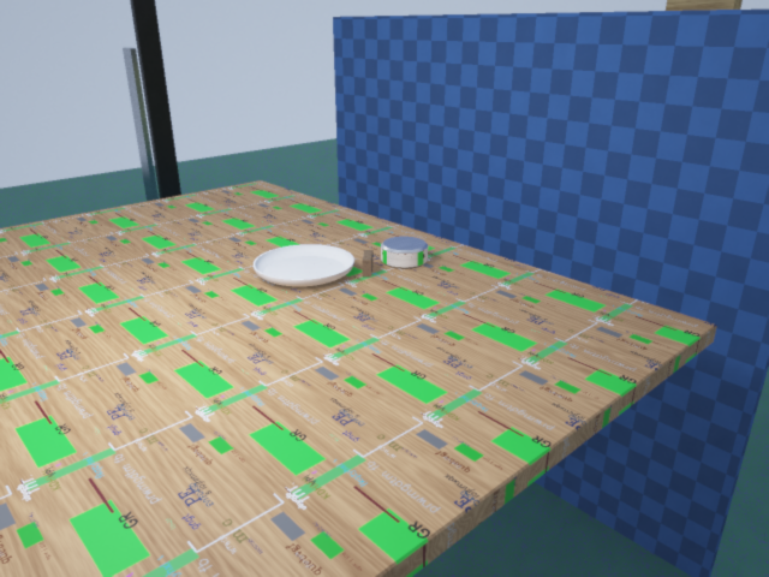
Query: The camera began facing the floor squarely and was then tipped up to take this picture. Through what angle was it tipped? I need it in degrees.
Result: about 67°
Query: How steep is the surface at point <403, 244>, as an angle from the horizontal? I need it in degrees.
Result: about 1°
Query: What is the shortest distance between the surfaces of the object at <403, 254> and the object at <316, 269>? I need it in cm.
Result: about 5.4 cm
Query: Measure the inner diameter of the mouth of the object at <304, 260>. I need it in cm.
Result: about 16.7 cm
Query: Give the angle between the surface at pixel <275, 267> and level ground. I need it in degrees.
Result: about 2°
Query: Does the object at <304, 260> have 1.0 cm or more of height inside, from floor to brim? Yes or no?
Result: yes
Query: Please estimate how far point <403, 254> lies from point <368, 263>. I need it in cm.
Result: about 6.9 cm
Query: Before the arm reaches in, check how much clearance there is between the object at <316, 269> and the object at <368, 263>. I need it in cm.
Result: about 1.5 cm
